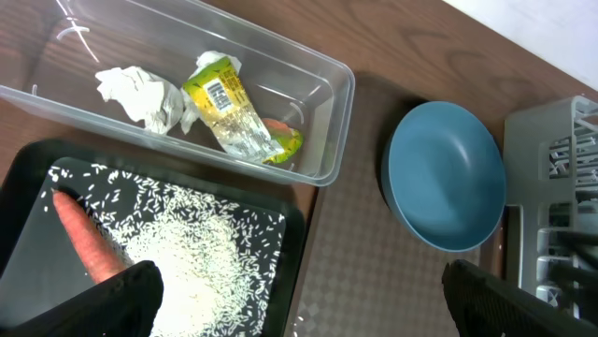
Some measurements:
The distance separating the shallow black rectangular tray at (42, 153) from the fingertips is 324mm.
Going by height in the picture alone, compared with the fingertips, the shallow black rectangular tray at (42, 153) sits higher.
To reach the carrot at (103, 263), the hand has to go left.
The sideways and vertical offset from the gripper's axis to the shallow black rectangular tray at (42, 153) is 253mm to the left and 43mm down.
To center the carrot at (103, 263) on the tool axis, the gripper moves 185mm to the left and 131mm down.
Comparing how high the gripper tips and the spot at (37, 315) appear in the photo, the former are higher.
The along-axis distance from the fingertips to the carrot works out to 142mm.
